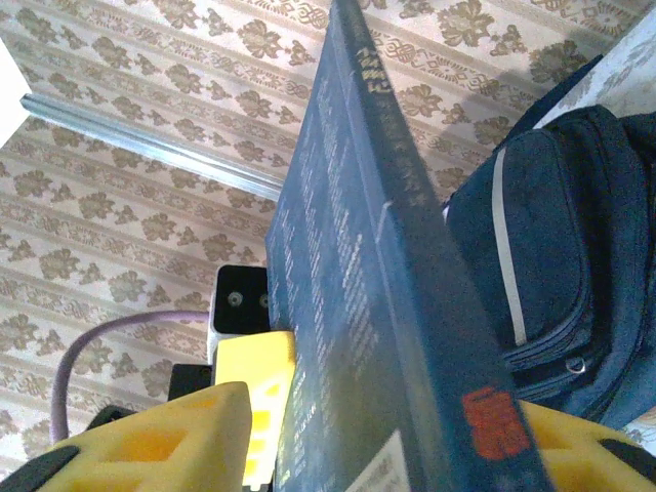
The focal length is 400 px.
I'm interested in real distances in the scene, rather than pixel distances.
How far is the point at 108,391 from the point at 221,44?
2.067ft

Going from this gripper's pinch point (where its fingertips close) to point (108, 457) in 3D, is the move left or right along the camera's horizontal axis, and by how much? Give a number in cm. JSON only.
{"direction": "left", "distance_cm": 3.5}

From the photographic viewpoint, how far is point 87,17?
2.187 ft

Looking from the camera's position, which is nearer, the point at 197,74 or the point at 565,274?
the point at 565,274

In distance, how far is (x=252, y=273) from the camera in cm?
23.7

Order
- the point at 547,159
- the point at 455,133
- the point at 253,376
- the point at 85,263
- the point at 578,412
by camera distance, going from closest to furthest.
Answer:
the point at 253,376 < the point at 578,412 < the point at 547,159 < the point at 455,133 < the point at 85,263

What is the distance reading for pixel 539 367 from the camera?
0.306 metres

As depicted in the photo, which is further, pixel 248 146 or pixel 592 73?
pixel 248 146

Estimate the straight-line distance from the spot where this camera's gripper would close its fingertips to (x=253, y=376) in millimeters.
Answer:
52

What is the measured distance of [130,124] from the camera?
2.907 ft

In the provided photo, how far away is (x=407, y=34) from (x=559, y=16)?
18.8cm

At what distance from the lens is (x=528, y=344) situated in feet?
0.974

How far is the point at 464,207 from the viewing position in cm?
44.7

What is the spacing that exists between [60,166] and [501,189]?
0.890 meters

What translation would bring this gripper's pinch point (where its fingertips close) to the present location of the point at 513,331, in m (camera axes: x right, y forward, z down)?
(0.143, 0.222, 0.032)

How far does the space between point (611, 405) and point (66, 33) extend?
3.058 feet

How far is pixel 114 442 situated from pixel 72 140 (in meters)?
1.016

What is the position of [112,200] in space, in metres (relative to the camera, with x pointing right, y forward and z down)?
(-0.469, 0.851, -0.097)

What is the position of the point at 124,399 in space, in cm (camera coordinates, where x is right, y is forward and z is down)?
(-36.9, 70.8, 27.4)

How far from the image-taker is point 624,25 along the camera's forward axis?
47.3 centimetres

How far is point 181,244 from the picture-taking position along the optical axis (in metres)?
0.850

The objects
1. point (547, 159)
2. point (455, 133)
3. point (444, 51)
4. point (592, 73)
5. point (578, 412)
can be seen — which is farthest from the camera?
point (455, 133)

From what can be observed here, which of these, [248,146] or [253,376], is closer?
[253,376]

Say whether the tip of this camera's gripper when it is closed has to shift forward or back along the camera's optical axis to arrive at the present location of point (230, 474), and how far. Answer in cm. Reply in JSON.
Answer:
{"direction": "back", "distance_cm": 2.2}

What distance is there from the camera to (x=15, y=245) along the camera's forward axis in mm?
769

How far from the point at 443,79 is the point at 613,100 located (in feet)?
0.794

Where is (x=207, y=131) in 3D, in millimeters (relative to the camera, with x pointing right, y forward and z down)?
(-262, 848, -242)
